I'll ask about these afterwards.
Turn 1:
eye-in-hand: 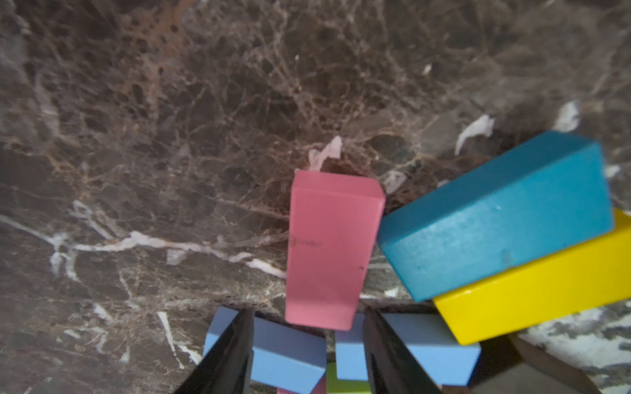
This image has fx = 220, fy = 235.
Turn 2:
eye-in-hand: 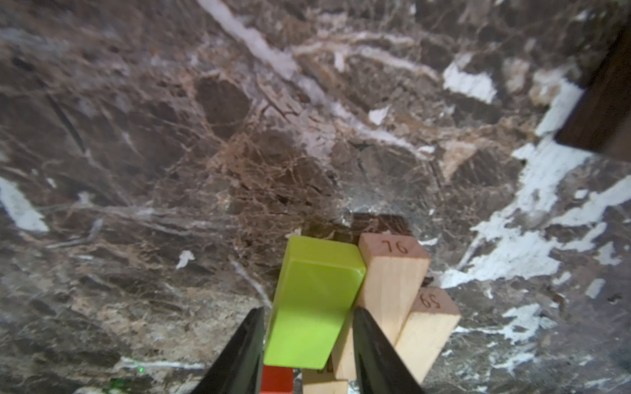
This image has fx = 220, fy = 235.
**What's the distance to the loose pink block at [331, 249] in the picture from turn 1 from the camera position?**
7.6cm

